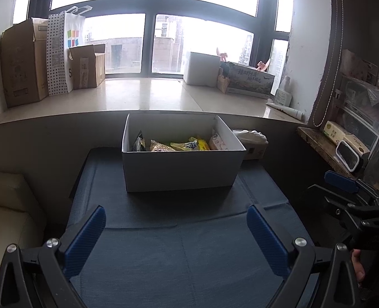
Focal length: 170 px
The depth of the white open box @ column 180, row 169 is 386 mm.
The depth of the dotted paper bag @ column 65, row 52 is 495 mm.
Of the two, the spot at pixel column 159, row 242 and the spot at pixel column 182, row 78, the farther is the spot at pixel column 182, row 78.
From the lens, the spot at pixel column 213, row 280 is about 249 mm away.
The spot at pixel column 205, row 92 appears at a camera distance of 761 mm.
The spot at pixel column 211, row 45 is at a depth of 920 mm.
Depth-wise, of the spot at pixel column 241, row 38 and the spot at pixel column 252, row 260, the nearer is the spot at pixel column 252, row 260.
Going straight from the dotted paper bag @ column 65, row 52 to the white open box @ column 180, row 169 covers 704 mm.
